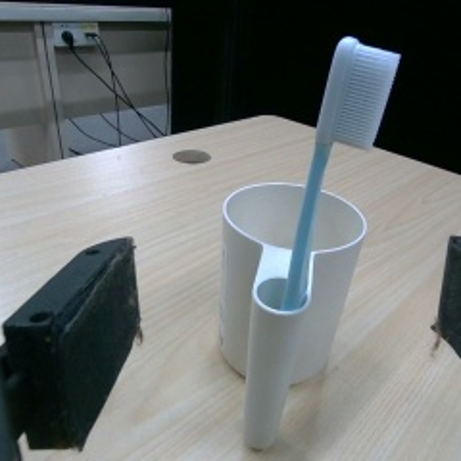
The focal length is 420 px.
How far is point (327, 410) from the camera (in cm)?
23.0
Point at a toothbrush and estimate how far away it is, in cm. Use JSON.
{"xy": [363, 64], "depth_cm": 10.8}
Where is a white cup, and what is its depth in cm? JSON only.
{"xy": [275, 340], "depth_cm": 15.8}
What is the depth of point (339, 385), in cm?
24.6
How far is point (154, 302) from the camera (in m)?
0.292
